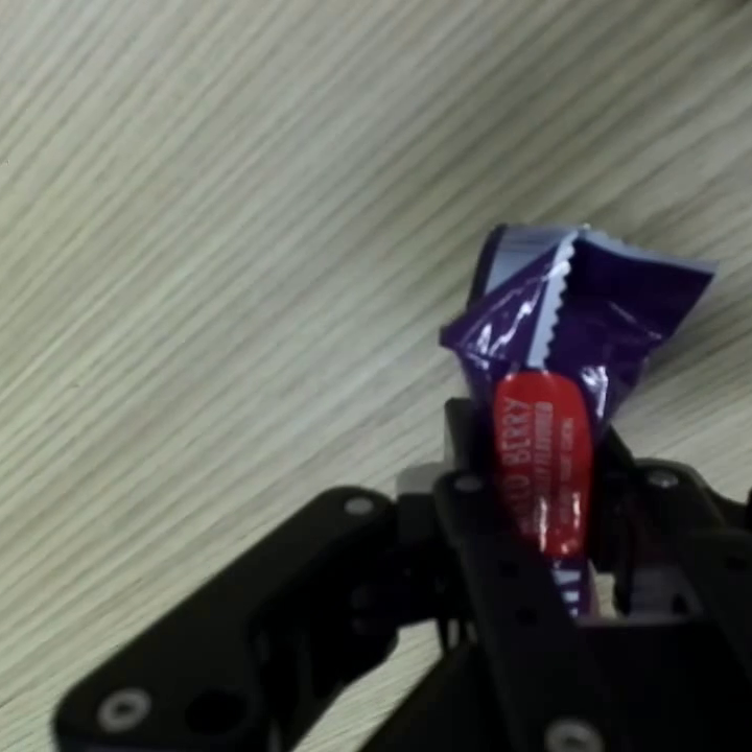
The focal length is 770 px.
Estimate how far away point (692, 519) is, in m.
0.117
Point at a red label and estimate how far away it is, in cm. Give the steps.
Pixel: (541, 426)
Edge pixels: (497, 464), (590, 464)
Apparent size = 590 - 497 = 93 px
Actual size ~ 1.7 cm
Depth = focal length * actual size / apparent size = 770 * 1.7 / 93 = 14.1 cm
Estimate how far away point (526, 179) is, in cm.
17.0
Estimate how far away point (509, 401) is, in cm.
14.1
